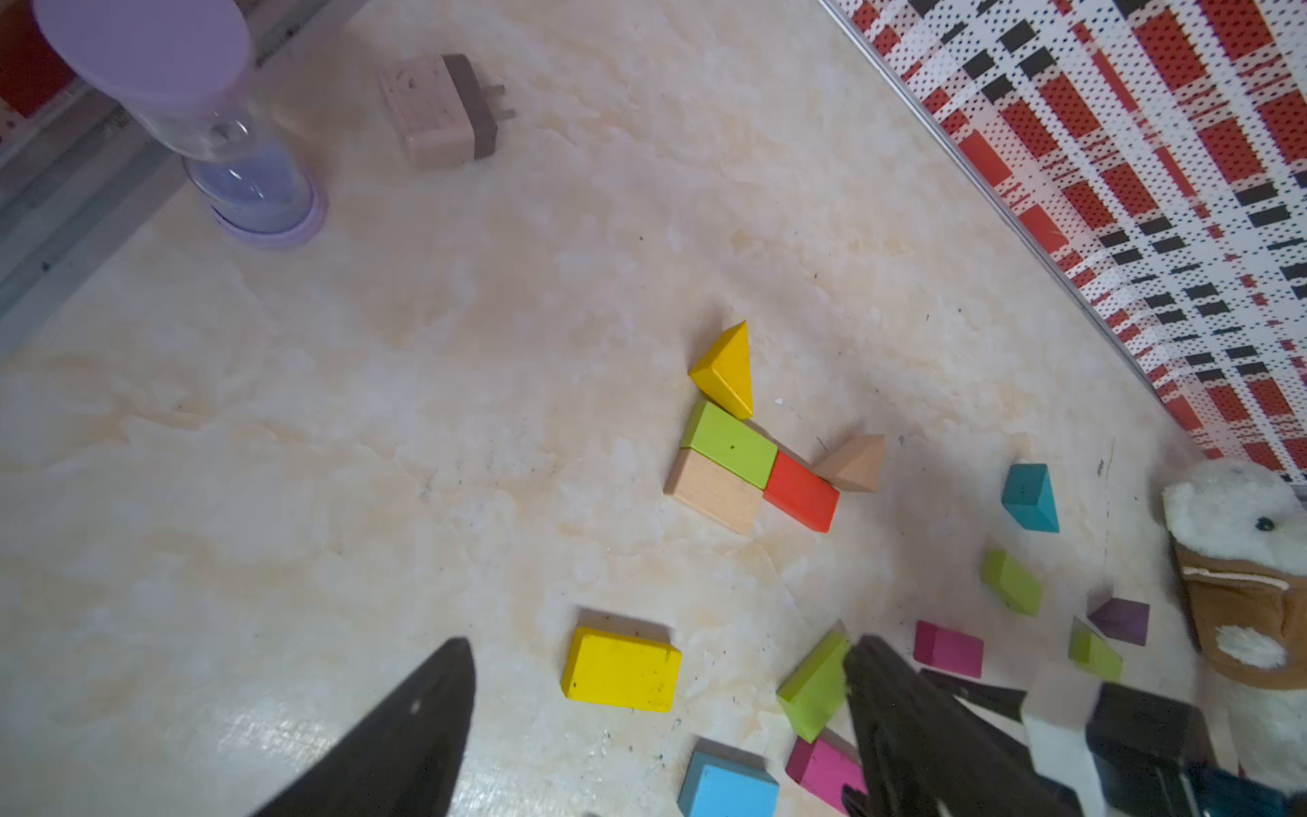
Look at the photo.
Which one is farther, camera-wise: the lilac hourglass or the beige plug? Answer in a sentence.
Seen from the camera, of the lilac hourglass and the beige plug the further one is the beige plug.

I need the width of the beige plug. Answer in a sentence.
The estimated width of the beige plug is 4.7cm.

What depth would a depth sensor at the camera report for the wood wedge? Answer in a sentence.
The depth of the wood wedge is 31.3cm.

